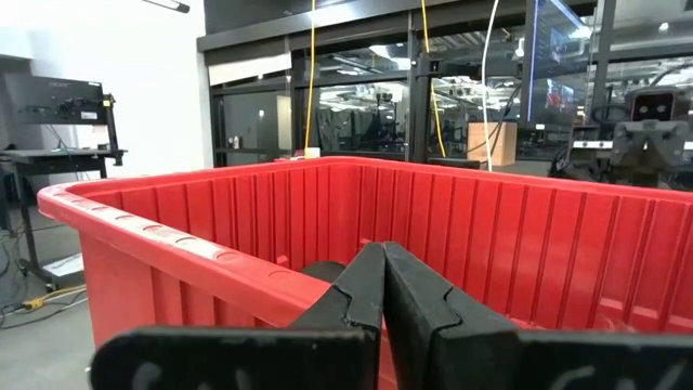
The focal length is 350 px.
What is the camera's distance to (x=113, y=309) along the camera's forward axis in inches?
10.55

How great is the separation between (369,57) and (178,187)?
4.323 m

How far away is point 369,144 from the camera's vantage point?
4.487m

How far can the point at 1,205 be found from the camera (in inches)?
101.48

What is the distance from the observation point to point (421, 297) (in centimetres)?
6.9

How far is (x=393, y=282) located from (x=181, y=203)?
35.4 centimetres

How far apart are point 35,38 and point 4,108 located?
81.06 inches

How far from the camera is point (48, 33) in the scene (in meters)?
3.967

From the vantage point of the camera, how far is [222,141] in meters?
5.862

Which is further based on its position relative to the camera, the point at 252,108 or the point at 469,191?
the point at 252,108

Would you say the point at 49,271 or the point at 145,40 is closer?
the point at 49,271

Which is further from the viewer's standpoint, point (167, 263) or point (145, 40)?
point (145, 40)

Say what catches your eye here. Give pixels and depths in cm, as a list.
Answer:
- black slide (323,269): 53.9 cm

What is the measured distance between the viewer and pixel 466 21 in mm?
3392

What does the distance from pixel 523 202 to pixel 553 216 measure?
39 millimetres

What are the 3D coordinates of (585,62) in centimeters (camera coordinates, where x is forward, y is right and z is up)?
(117.4, 79.7, 46.1)

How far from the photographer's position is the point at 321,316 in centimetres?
6.1

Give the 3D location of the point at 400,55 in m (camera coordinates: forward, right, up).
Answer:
(4.126, 0.595, 1.686)
